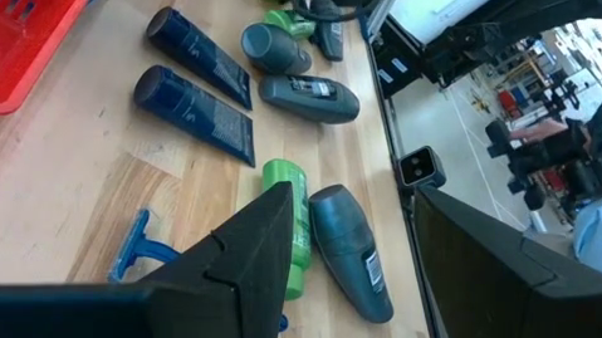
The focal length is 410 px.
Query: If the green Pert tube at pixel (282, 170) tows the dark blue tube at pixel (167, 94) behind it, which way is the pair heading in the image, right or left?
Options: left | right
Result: right
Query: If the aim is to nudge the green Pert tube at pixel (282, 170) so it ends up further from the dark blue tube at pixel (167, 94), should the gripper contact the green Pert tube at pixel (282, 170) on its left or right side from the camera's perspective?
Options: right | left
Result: left
